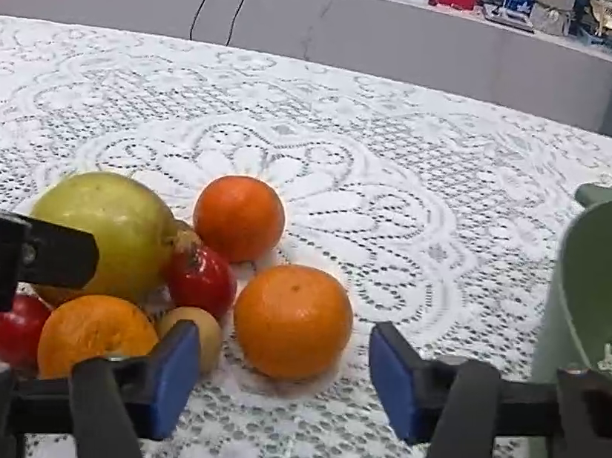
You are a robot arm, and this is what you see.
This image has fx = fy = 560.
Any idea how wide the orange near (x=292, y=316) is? I'd put it at 46 millimetres.
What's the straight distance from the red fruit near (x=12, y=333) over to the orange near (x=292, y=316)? It's about 109 millimetres.
